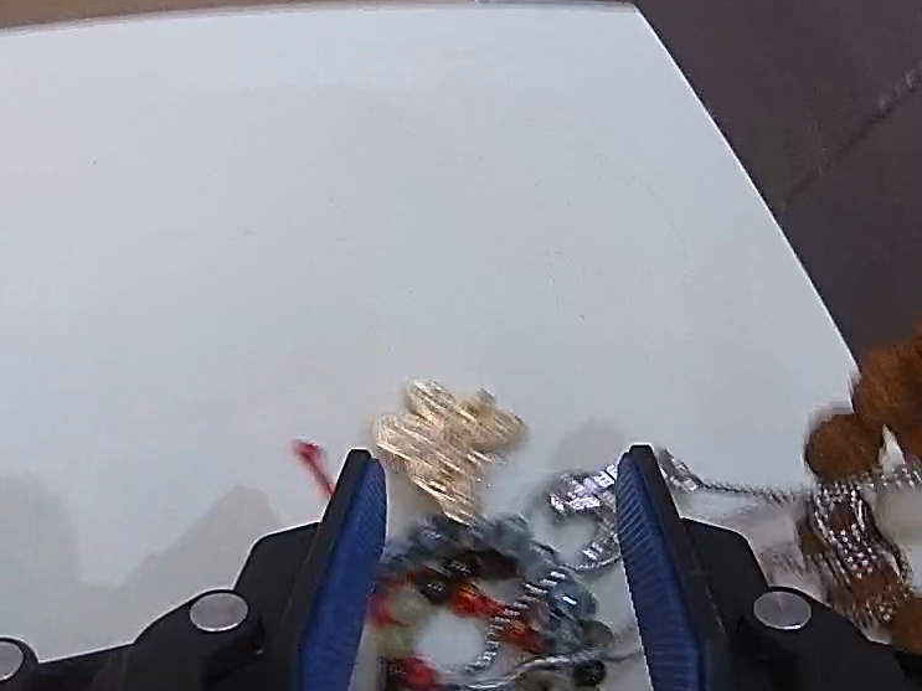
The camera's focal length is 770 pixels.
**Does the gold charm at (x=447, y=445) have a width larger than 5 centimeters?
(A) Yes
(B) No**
B

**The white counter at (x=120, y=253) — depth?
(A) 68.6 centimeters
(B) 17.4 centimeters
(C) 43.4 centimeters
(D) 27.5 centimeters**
B

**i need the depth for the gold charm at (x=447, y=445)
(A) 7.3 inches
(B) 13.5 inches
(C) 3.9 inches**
A

